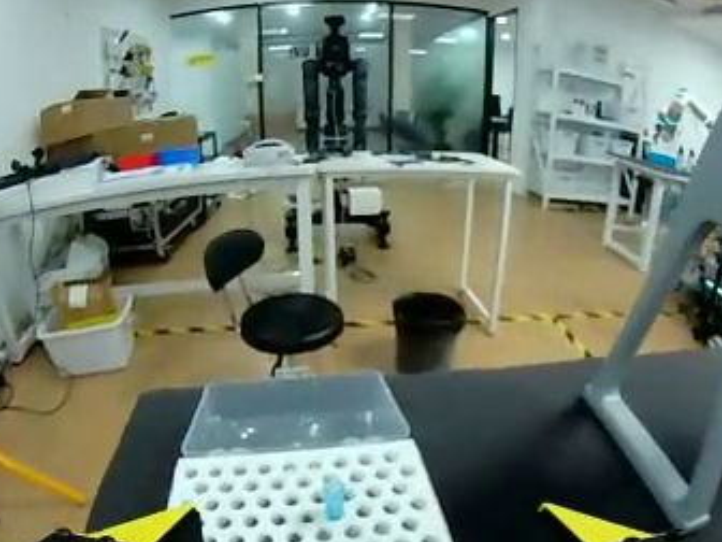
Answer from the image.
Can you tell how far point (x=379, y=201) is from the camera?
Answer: 307.1 cm
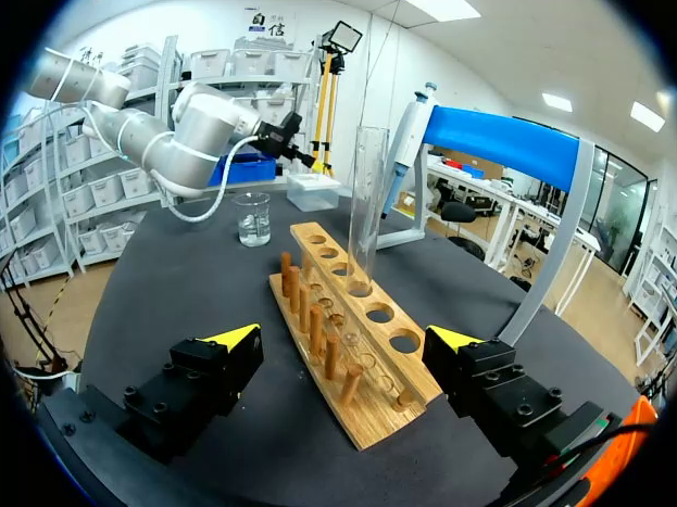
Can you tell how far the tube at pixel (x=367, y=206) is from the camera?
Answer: 15.4 cm
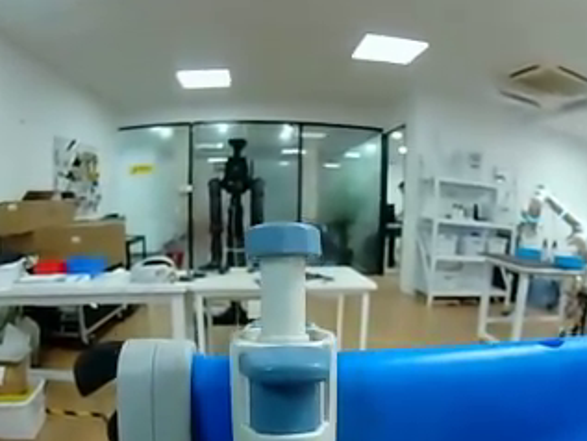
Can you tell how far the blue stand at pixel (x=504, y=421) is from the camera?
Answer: 10.7 cm
